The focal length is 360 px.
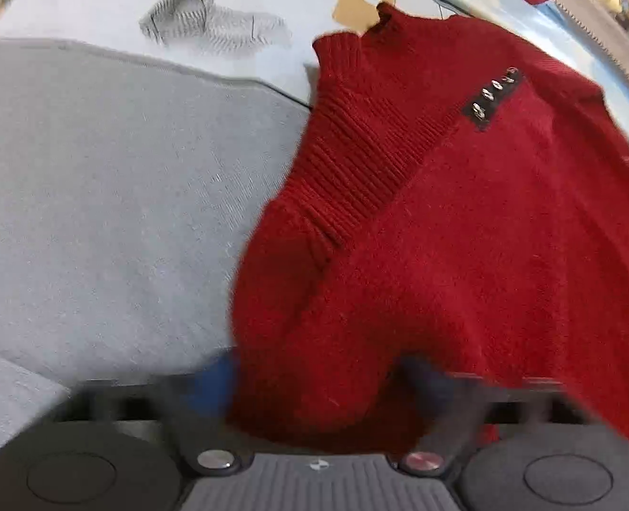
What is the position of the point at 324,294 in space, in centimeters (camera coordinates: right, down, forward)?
(0.4, 1.8, 15.8)

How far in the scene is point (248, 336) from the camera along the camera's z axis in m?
0.15

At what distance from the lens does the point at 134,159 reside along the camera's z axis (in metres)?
0.17

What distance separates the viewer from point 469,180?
0.22 meters

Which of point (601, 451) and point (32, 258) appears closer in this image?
point (601, 451)

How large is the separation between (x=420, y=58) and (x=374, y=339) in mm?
236

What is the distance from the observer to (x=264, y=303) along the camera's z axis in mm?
158

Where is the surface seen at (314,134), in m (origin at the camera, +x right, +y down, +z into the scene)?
(0.000, -0.075, 0.210)

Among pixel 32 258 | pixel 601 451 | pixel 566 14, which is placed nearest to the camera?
pixel 601 451

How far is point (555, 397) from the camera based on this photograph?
0.08 metres

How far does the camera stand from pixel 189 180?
18.0cm

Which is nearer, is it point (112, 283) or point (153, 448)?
point (153, 448)

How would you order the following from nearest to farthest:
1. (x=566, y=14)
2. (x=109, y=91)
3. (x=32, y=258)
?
(x=32, y=258) → (x=109, y=91) → (x=566, y=14)

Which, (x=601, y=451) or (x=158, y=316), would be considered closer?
(x=601, y=451)

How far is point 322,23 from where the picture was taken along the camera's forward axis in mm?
269

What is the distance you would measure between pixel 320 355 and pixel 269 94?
0.556ft

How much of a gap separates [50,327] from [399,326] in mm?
167

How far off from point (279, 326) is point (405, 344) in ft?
0.18

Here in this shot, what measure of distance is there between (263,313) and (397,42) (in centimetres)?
26.0

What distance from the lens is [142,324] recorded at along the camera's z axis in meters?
0.15

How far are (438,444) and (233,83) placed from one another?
23.0cm

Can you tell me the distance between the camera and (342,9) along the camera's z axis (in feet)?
0.95

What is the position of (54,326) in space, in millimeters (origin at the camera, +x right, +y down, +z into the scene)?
(-125, 32, 133)
